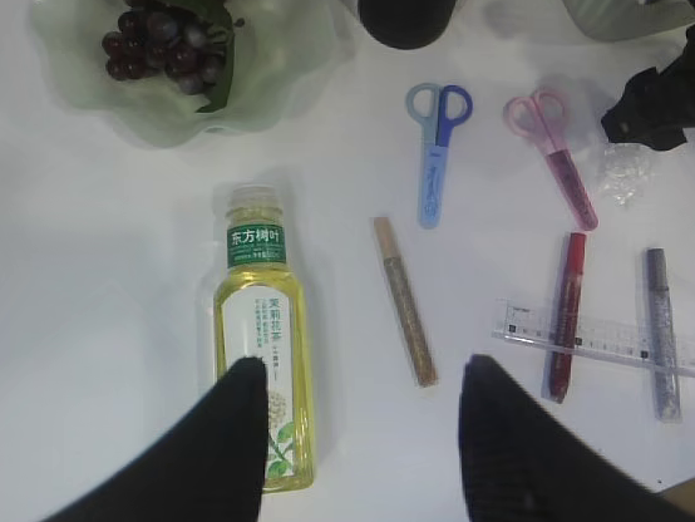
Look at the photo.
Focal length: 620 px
Input: Is the blue scissors right of the gripper or left of it?
a) left b) right
Output: b)
Input: The distance from the gripper fingertips to the bottle at (x=260, y=313) is what?
a) 3.3 inches b) 11.2 inches c) 20.5 inches d) 6.1 inches
Output: b)
Input: How far does the hand have to reach forward to get level with the blue scissors?
a) 30.3 inches b) 15.5 inches
Output: b)
